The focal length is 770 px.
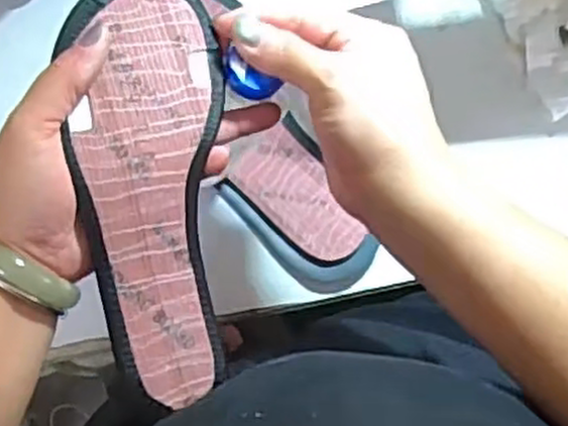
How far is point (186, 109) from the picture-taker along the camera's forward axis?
38.0cm

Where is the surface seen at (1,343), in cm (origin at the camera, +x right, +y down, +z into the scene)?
(-12.9, 6.0, 33.8)

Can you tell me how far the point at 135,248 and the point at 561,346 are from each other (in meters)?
0.190

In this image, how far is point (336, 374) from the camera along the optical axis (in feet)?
1.123

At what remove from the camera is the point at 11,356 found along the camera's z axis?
1.116 feet

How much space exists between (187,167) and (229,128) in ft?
0.126

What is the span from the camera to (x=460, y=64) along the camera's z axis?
61.0 centimetres

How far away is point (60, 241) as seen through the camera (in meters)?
0.354

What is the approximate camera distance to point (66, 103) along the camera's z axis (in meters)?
0.346

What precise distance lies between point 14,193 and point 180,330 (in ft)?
0.345

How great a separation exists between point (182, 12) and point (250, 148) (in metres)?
0.186

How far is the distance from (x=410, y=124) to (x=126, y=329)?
0.538 feet

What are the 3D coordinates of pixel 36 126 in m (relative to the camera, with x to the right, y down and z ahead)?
(-0.112, -0.039, 0.338)

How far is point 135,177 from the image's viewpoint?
366mm

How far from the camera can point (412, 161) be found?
0.362 m

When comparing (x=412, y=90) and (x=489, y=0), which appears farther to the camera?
(x=489, y=0)

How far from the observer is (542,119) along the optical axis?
0.597 metres

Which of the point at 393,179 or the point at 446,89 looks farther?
the point at 446,89

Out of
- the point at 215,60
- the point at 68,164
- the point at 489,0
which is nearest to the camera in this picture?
the point at 68,164

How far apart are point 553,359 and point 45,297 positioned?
22.3 centimetres

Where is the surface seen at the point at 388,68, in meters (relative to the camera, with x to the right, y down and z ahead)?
(0.048, -0.068, 0.379)

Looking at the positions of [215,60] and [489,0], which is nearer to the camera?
[215,60]

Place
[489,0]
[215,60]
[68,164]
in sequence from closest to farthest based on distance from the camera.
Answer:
[68,164]
[215,60]
[489,0]
